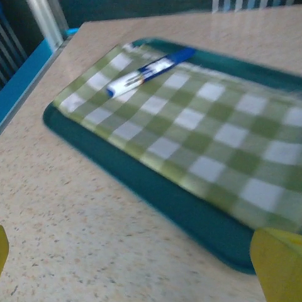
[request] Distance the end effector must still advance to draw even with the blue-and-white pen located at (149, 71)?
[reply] 26.4 cm.
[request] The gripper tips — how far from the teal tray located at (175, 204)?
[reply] 12.4 cm.
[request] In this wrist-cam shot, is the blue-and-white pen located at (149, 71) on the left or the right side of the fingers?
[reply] Right.
